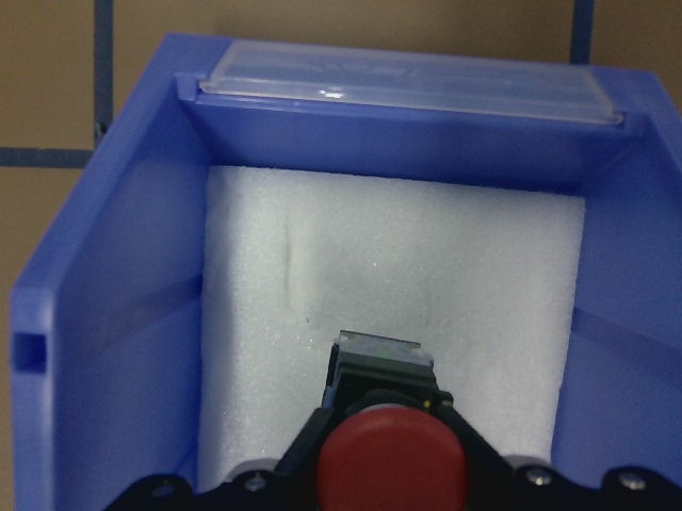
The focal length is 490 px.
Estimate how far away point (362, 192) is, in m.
0.223
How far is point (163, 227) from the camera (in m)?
0.183
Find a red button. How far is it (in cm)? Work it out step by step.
Position in the image: (394, 458)
Edge pixels: (319, 458), (464, 458)
Size in pixels = 464 - 319 = 145 px
Physical size ≈ 3.5 cm
Depth = focal length * physical size / size in pixels = 490 * 3.5 / 145 = 11.8 cm
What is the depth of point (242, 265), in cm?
22.5
